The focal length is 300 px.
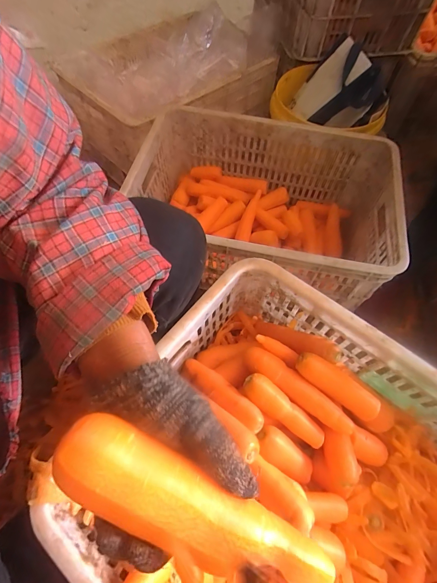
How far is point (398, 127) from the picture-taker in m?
0.92

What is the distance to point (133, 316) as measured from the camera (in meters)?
0.23

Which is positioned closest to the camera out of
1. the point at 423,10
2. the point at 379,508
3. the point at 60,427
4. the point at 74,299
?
the point at 74,299

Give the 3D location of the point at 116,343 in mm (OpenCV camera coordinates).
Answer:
(-73, 37, 218)

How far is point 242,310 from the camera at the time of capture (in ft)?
1.84

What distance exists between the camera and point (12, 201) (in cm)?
22.1

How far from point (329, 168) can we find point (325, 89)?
0.640 ft

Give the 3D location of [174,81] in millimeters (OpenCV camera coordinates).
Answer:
(-103, -491, 708)

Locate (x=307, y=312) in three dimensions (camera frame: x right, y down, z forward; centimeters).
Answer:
(13.2, 3.1, 45.1)

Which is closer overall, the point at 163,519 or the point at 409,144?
the point at 163,519

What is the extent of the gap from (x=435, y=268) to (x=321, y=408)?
506 mm

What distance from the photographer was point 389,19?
65.8cm

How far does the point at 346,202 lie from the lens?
747 millimetres

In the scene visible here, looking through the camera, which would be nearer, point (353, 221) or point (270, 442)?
point (270, 442)

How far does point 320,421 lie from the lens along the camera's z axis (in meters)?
0.42

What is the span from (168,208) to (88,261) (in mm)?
131

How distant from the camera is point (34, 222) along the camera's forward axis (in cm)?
23.2

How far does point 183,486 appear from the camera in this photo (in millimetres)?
175

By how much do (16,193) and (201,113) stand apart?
0.53 metres

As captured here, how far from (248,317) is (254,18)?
2.396 feet

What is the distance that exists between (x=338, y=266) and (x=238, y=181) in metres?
0.37

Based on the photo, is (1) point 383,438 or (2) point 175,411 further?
(1) point 383,438

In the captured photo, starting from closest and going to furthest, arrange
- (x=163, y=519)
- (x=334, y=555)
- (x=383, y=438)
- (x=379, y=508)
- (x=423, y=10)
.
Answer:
(x=163, y=519), (x=334, y=555), (x=379, y=508), (x=383, y=438), (x=423, y=10)
